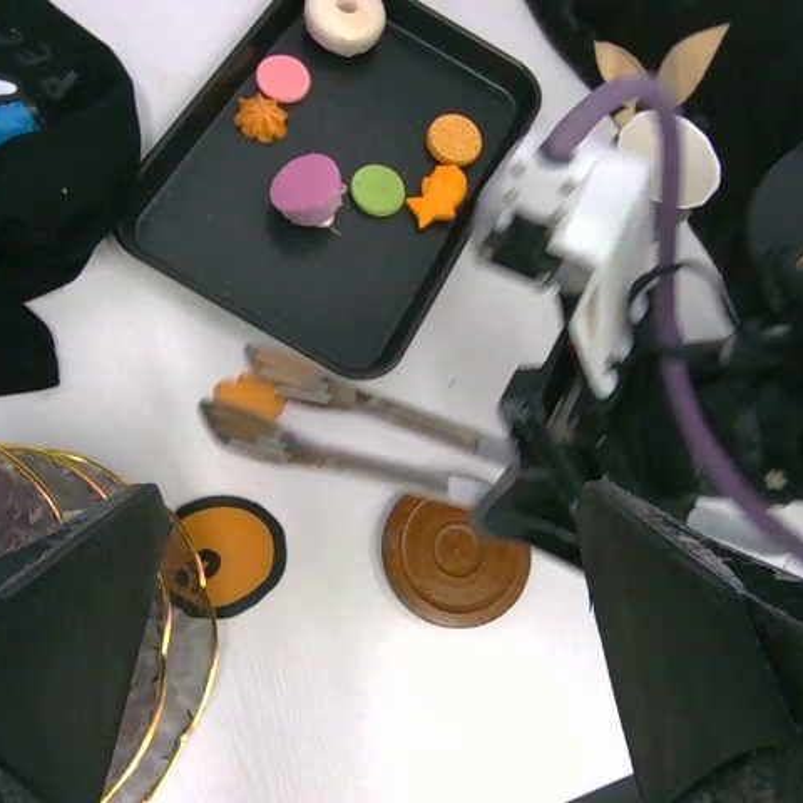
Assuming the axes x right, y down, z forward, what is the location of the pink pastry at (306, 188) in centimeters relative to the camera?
(-5.5, -16.3, 54.4)
